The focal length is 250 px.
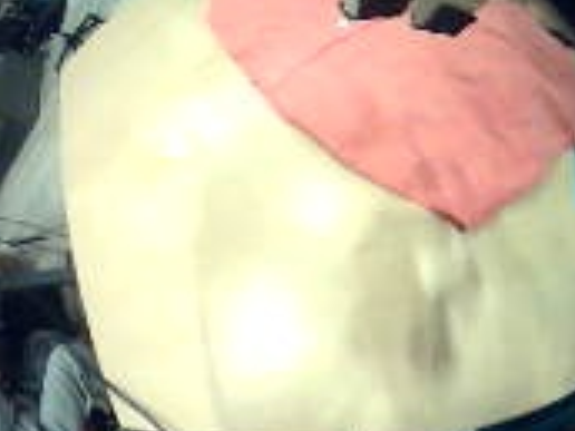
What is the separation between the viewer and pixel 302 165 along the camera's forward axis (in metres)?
0.244

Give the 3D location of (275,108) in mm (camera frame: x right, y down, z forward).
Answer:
(-8, -105, 252)

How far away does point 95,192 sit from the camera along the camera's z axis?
0.313m

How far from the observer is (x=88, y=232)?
12.08 inches

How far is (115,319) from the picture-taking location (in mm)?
270

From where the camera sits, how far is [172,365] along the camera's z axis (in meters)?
0.238

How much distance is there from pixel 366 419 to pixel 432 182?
0.714ft

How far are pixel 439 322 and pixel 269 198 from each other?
18.8cm

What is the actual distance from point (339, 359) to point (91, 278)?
35.7cm

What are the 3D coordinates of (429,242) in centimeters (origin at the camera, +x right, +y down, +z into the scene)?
(12.1, 1.5, 20.9)

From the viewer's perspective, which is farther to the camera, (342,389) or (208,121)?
(208,121)

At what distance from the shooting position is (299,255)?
230 mm

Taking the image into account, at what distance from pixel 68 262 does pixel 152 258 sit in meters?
1.703

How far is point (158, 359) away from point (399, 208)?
31.2cm

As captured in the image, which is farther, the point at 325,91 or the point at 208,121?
the point at 208,121

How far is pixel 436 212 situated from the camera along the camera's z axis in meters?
0.210

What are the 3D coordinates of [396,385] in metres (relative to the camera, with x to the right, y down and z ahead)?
(0.108, 0.141, 0.189)

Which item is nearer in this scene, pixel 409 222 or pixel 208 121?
pixel 409 222

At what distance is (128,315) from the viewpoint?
0.265 metres

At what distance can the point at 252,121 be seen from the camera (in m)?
0.264

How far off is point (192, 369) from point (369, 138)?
0.296 metres

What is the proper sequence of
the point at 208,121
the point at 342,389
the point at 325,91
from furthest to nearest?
1. the point at 208,121
2. the point at 325,91
3. the point at 342,389

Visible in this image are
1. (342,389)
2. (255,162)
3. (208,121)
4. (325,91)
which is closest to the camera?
(342,389)
